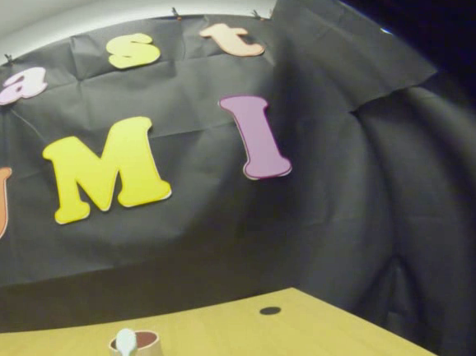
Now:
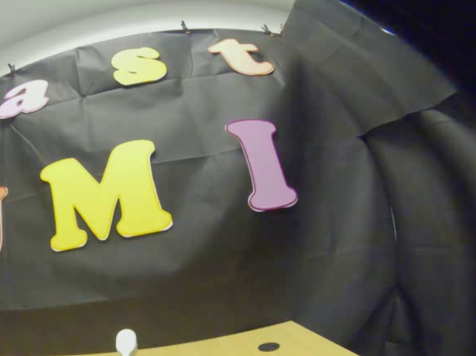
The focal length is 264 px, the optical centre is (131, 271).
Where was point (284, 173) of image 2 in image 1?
[277, 144]
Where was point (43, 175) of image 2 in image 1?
[45, 153]
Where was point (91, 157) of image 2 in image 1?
[90, 135]
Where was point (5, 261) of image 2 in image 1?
[11, 237]
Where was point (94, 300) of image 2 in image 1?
[99, 270]
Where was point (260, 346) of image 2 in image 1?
[262, 310]
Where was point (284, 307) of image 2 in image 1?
[285, 273]
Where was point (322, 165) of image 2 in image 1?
[315, 137]
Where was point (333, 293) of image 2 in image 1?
[333, 260]
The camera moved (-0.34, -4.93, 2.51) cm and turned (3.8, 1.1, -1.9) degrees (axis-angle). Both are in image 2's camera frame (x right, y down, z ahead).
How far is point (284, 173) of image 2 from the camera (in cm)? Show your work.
Same point in image 1: (277, 144)
Lens distortion: too large to triangulate
Estimated depth ≈ 58.6 cm
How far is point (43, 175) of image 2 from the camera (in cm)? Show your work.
Same point in image 1: (45, 153)
Lens distortion: too large to triangulate
Estimated depth ≈ 72.7 cm
